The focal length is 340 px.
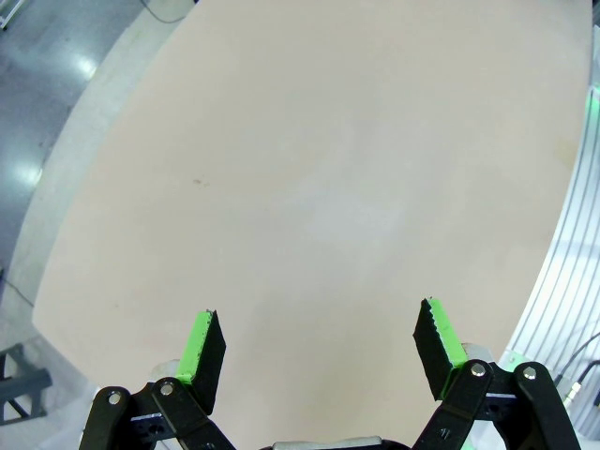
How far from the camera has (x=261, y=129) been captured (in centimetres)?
40.0

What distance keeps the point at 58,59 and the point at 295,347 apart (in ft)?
7.263

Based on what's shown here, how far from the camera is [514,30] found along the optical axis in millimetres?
386

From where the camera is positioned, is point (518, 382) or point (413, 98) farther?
point (413, 98)

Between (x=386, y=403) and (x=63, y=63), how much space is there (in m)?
2.263

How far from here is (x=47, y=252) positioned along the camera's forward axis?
1.413m

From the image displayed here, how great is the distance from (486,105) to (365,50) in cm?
17.5

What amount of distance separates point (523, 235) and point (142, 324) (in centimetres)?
49.0

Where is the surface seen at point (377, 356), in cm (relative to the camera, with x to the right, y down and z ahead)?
(8.8, 14.4, 36.1)

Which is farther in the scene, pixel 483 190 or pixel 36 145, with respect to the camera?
pixel 36 145

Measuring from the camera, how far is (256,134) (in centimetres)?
40.0

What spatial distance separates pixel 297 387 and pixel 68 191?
162.3 cm

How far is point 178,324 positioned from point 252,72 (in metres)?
0.333

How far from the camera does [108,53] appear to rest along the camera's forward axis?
1487 mm

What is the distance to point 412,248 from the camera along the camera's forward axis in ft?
1.216

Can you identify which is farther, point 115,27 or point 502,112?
point 115,27

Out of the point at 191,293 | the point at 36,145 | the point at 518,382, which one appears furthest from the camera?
the point at 36,145

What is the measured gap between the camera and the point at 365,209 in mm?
380

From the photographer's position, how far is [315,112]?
0.397 meters

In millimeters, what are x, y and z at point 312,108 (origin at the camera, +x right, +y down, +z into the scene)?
(15, -148, 397)

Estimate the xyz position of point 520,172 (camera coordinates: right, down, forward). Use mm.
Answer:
(282, -73, 367)

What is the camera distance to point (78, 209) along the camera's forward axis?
0.414 meters

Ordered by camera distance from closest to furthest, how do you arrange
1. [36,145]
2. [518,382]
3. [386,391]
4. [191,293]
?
1. [518,382]
2. [386,391]
3. [191,293]
4. [36,145]
